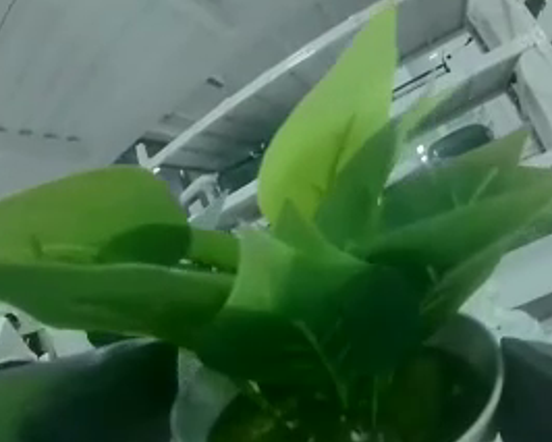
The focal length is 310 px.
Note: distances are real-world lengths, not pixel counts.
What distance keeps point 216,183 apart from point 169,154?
1.050 feet

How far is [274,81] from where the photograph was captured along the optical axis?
1.355 m

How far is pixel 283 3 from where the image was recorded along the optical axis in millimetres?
1937

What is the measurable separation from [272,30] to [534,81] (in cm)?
185.3

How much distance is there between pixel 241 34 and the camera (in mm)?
2150

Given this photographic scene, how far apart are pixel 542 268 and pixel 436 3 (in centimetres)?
126.0

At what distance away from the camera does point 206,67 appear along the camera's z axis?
2.404 meters

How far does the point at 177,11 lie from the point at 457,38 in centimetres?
181.8

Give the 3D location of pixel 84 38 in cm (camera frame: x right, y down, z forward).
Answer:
(-133.5, -117.2, 177.7)

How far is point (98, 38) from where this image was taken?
71.83 inches

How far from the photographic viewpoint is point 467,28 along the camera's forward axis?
130.0 centimetres

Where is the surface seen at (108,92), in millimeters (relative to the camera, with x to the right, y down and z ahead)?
(-1404, -1016, 2351)

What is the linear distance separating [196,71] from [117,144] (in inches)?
47.65

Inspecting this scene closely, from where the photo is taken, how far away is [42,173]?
9.491 ft

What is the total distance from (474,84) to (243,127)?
1205 mm

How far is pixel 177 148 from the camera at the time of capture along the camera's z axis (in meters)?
1.634

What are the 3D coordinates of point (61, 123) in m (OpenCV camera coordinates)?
(-1.912, -0.802, 2.465)

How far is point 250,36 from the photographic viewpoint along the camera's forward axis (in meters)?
2.173
